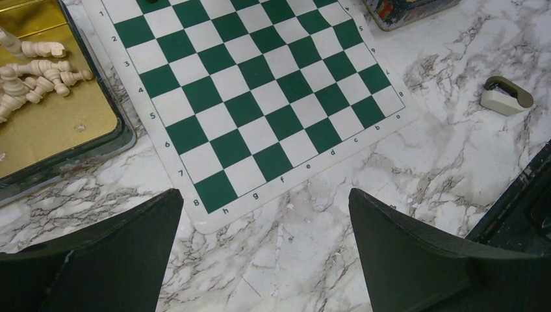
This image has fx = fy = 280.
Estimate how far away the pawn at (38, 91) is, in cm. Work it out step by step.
Actual size ≈ 2.8 cm
Endpoints: (32, 102), (47, 80)
Size in pixels = √((47 - 32)² + (102 - 80)²) = 27 px
Depth = focal length × actual size / size in pixels = 280 × 2.8 / 27 = 29.0 cm
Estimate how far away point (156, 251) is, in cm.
11.7
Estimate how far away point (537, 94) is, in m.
0.444
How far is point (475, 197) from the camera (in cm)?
37.9
